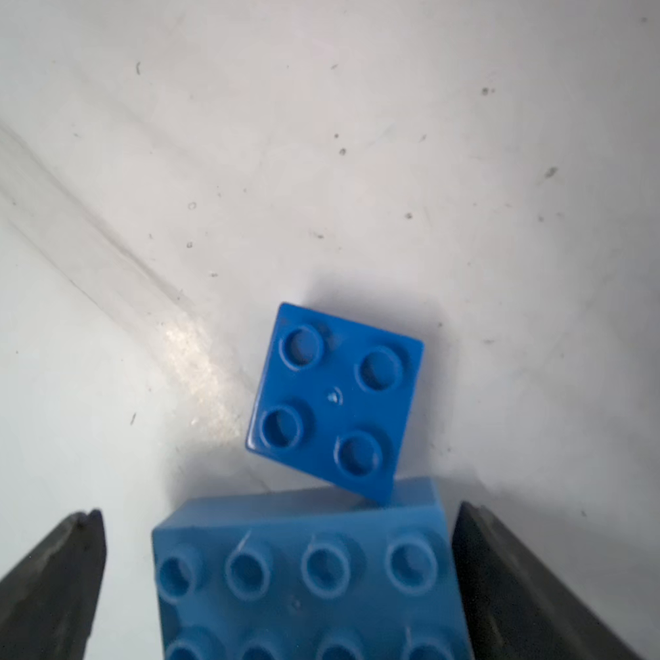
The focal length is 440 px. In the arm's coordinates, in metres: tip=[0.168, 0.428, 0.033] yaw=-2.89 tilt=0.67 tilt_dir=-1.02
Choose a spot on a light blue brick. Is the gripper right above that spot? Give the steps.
Light blue brick: pixel (308, 579)
Spot straight below the gripper: (277, 537)
Offset right in the picture: about 0.009 m
Offset up in the picture: about -0.002 m
Picture right, in the arm's axes = (cos(yaw), sin(yaw)) = (cos(-2.89), sin(-2.89)) = (-0.969, -0.249)
Picture up, in the arm's axes = (-sin(yaw), cos(yaw)) = (0.249, -0.969)
Move = offset right * picture right + offset up * picture up = 0.009 * (-0.969, -0.249) + (-0.002) * (0.249, -0.969) = (-0.009, 0.000) m
New position = tip + move = (0.168, 0.428) + (-0.009, 0.000) = (0.159, 0.428) m
Length of the move = sqrt((-0.009)^2 + 0.000^2) = 0.009 m
Lined up (within 0.02 m)? 0.009 < 0.02, so yes
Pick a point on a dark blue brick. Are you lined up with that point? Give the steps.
Dark blue brick: pixel (334, 400)
Spot straight below the gripper: (277, 537)
Offset right in the picture: about 0.013 m
Offset up in the picture: about 0.028 m
Picture right, in the arm's axes = (cos(yaw), sin(yaw)) = (cos(-2.89), sin(-2.89)) = (-0.969, -0.249)
Picture up, in the arm's axes = (-sin(yaw), cos(yaw)) = (0.249, -0.969)
Move = offset right * picture right + offset up * picture up = 0.013 * (-0.969, -0.249) + 0.028 * (0.249, -0.969) = (-0.006, -0.030) m
New position = tip + move = (0.168, 0.428) + (-0.006, -0.030) = (0.162, 0.398) m
Length of the move = sqrt((-0.006)^2 + (-0.030)^2) = 0.031 m
Lined up (within 0.02 m)? 0.031 >= 0.02, so no
